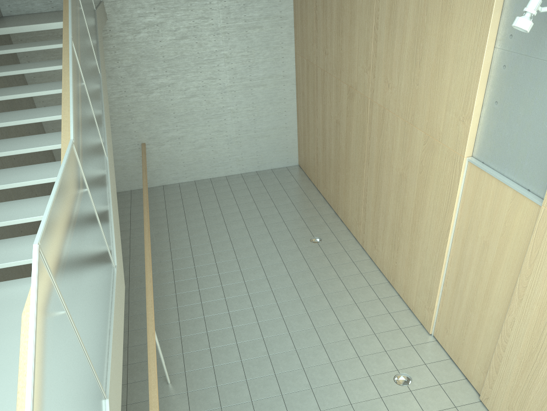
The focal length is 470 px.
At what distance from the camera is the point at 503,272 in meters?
3.97

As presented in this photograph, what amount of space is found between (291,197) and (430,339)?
14.6 ft

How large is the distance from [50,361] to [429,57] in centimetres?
437

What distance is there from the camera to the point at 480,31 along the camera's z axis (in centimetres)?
416

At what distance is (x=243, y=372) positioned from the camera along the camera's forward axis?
4.89 metres

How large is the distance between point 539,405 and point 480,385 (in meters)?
0.88

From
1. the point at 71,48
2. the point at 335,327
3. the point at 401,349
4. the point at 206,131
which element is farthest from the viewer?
the point at 206,131

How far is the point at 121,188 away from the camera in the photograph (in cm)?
987

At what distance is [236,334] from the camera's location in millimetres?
5515

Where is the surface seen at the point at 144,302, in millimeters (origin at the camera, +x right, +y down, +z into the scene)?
(-1764, 1275, 6274)

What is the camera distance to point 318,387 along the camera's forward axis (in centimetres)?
461

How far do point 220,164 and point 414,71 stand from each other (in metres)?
5.53

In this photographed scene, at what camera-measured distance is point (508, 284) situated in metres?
3.90

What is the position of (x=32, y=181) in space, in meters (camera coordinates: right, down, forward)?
(-2.30, -0.21, 4.71)

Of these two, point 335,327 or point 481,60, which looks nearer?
point 481,60

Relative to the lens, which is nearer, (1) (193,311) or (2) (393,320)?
(2) (393,320)

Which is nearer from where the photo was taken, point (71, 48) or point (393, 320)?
point (71, 48)

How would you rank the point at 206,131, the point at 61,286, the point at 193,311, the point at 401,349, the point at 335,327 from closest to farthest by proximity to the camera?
the point at 61,286 → the point at 401,349 → the point at 335,327 → the point at 193,311 → the point at 206,131

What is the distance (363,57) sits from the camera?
6.52 m

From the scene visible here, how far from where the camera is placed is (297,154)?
34.3 feet

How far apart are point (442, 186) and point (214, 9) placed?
5888 mm

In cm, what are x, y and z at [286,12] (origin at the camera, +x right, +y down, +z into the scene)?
(23, -320, 944)

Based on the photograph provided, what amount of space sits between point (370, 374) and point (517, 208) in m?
2.14
